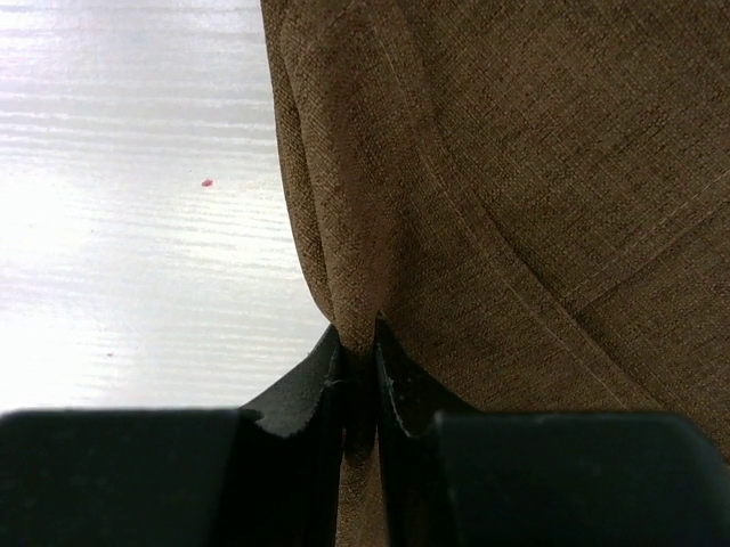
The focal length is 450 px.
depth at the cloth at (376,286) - 129 mm.
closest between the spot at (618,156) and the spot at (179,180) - The spot at (618,156).
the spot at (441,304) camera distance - 140 mm.
